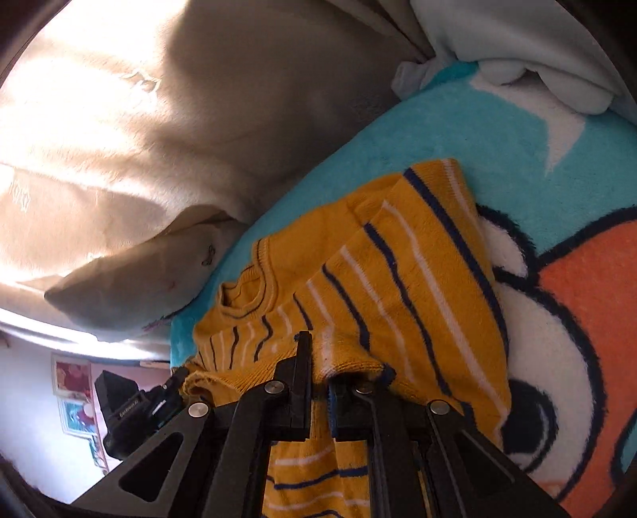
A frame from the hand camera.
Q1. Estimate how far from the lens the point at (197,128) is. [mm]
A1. 178

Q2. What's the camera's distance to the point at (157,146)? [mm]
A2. 174

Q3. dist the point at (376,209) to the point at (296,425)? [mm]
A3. 121

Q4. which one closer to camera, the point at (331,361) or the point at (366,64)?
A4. point at (331,361)

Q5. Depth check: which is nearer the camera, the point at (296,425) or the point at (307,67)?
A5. point at (296,425)

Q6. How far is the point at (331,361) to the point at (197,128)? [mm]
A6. 221

